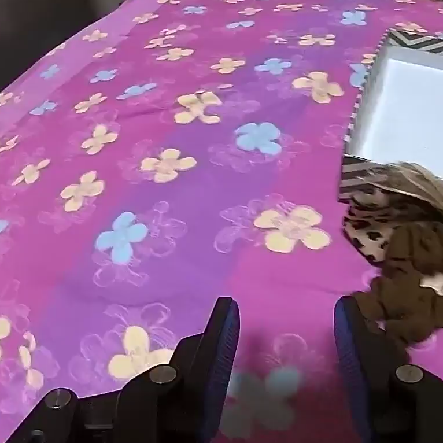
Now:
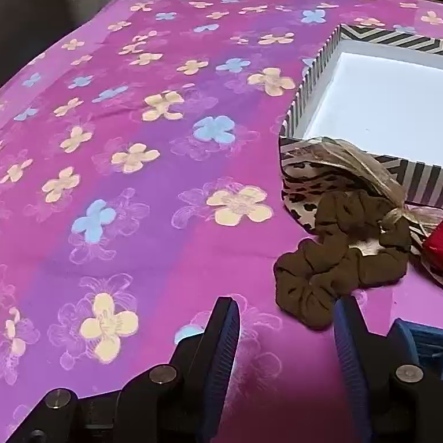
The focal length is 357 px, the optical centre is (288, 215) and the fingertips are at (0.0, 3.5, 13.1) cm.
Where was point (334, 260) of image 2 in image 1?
[411, 303]
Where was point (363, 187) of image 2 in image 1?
[440, 220]
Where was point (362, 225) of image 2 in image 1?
[438, 262]
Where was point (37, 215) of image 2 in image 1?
[55, 225]
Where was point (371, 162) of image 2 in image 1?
out of view
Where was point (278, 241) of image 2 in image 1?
[338, 273]
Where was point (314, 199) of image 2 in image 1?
[380, 228]
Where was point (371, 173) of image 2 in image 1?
out of view
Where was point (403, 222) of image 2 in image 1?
out of view
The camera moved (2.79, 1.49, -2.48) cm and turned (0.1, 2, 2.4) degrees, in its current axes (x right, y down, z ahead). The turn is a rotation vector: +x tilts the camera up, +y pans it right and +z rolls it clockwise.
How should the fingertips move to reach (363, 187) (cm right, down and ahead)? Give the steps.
Match in image 1: (440, 220)
Lens distortion: too large to triangulate
Depth by eye ≈ 19.3 cm
Right of the camera = (x − centre x) × depth / focal length = (363 − 288) × 19.3 / 357 = 4.1 cm
Down from the camera = (y − centre y) × depth / focal length = (187 − 215) × 19.3 / 357 = -1.5 cm
Offset = (right, down, depth) − fingertips = (4.1, -1.5, 19.3) − (0.0, 3.5, 13.1) = (4.1, -5.0, 6.2) cm
Between the fingers? no
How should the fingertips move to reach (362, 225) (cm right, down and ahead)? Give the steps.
Match in image 1: (438, 262)
Lens distortion: too large to triangulate
Depth by eye ≈ 18.9 cm
Right of the camera = (x − centre x) × depth / focal length = (362 − 288) × 18.9 / 357 = 3.9 cm
Down from the camera = (y − centre y) × depth / focal length = (225 − 215) × 18.9 / 357 = 0.5 cm
Offset = (right, down, depth) − fingertips = (3.9, 0.5, 18.9) − (0.0, 3.5, 13.1) = (3.9, -3.0, 5.8) cm
Between the fingers? no
